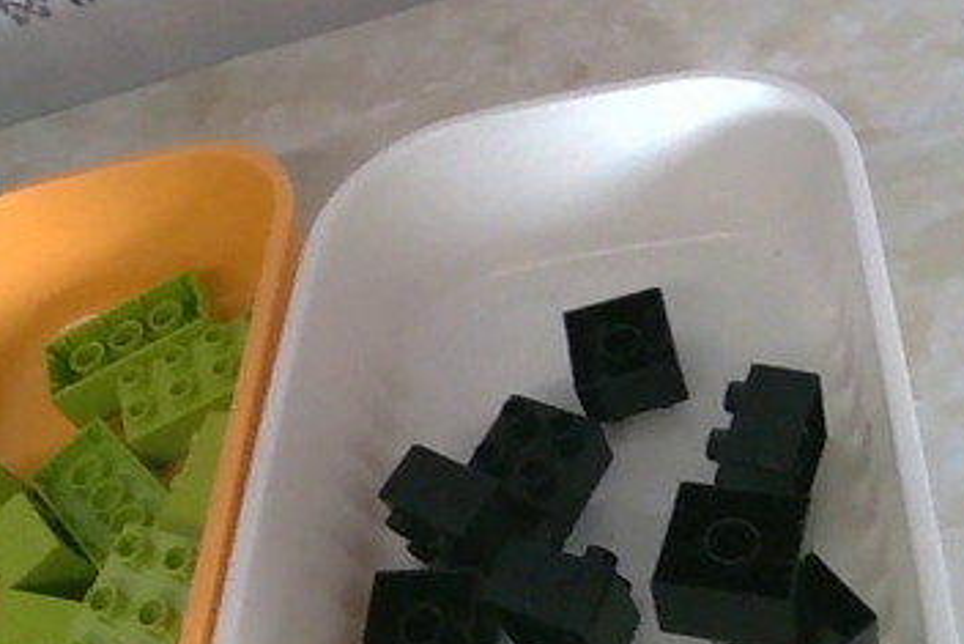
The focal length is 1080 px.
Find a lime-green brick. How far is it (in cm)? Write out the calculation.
Position in the image: (130, 332)
Edges: (55, 403), (186, 275)
Size in the image = √((186 − 55)² + (403 − 275)²) = 183 px
Real size ≈ 6.7 cm
Distance = focal length × real size / size in the image = 1080 × 6.7 / 183 = 39.5 cm
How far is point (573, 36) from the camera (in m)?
0.463
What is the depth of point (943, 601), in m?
0.210
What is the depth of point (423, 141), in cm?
34.1
